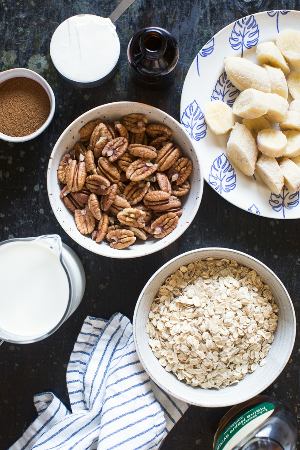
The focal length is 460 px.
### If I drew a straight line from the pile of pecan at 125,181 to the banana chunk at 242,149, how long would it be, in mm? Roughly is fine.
Roughly 128 millimeters

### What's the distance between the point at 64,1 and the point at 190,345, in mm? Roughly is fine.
Roughly 405 millimeters

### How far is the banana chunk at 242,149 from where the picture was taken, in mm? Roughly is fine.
Roughly 482 millimeters

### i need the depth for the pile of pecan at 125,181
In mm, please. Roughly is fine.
Roughly 483 millimeters

